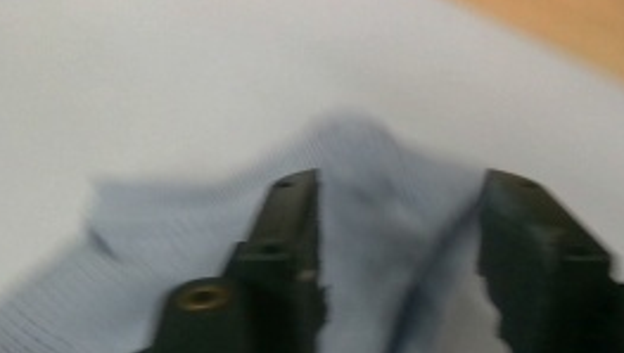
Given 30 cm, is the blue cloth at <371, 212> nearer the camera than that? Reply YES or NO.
YES.
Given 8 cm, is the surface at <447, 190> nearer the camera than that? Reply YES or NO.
NO.
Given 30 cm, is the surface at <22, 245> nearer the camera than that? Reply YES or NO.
YES.
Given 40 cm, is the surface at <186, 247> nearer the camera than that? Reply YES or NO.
YES.
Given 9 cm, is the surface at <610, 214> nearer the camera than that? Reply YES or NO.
NO.
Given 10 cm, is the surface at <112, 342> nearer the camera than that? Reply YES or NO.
NO.
